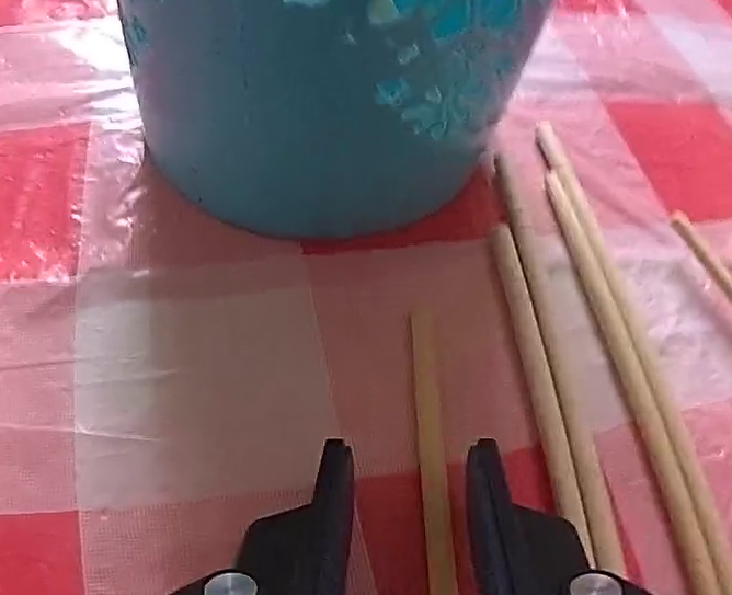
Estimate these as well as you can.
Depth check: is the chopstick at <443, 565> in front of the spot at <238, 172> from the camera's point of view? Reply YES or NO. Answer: YES.
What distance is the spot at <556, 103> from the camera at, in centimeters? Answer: 21.1cm.
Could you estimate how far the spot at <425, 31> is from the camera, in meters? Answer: 0.113m.
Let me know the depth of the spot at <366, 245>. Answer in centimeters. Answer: 16.8cm.
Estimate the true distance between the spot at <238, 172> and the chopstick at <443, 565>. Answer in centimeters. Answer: 9.5cm.
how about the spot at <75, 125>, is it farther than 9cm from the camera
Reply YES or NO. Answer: YES.
